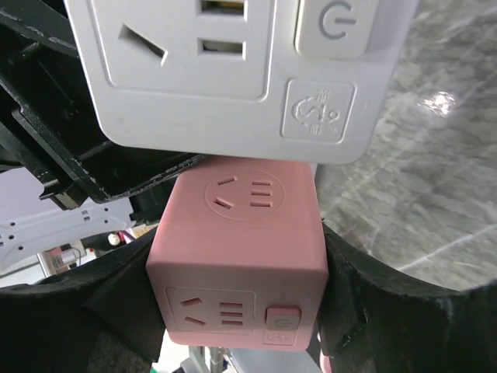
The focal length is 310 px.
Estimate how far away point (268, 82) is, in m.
0.064
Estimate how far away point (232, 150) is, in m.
0.075
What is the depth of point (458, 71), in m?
0.186
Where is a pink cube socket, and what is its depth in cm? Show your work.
Location: (241, 249)
Edge pixels: (152, 247), (326, 258)
Span in the image = sqrt((326 - 152)**2 + (258 - 247)**2) = 174 px
Actual span ~ 5.6 cm
Depth = focal length * actual span / span in the image = 310 * 5.6 / 174 = 10.0 cm
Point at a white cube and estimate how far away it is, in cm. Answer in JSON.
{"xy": [233, 70], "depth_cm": 6.4}
